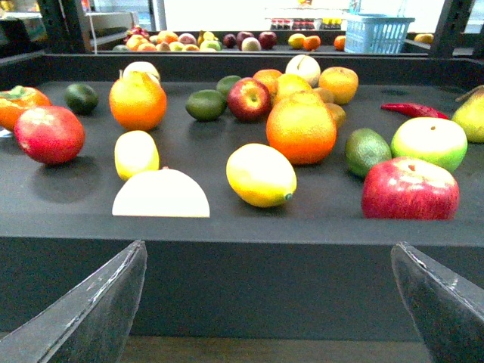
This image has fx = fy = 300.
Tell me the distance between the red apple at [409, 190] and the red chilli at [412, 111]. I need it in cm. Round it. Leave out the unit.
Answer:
42
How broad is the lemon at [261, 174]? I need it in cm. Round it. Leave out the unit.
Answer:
8
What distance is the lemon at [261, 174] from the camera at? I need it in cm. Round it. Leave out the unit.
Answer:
31
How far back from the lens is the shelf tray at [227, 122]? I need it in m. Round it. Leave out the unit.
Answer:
0.58
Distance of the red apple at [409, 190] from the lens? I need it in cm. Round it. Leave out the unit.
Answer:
25
